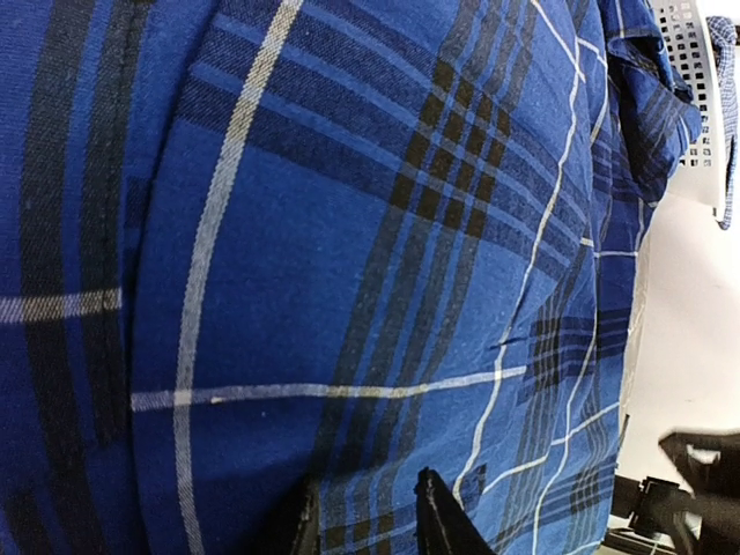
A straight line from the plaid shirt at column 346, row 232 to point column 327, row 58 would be 3.7 cm long.
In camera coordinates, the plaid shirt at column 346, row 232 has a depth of 8.3 cm.
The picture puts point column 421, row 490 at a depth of 8.3 cm.
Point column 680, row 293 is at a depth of 54.3 cm.
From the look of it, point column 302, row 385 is 8.2 cm from the camera.
